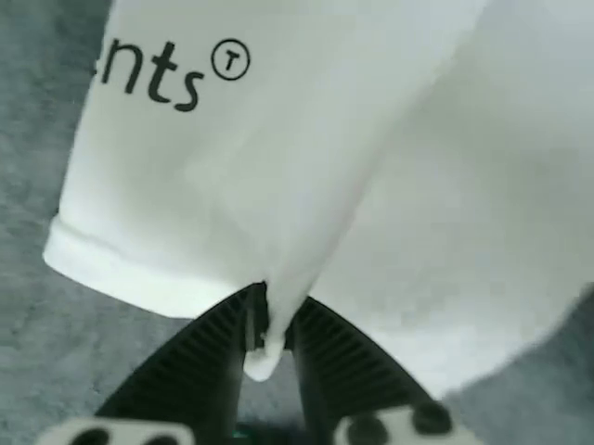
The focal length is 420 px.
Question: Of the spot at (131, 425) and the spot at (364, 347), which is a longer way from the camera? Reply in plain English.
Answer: The spot at (364, 347), by depth.

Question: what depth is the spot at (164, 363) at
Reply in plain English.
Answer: Somewhere near 9.5 cm.

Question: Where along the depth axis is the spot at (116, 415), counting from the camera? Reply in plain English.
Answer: The spot at (116, 415) sits about 8.1 cm away.

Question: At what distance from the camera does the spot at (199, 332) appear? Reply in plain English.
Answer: Somewhere near 10.6 cm.

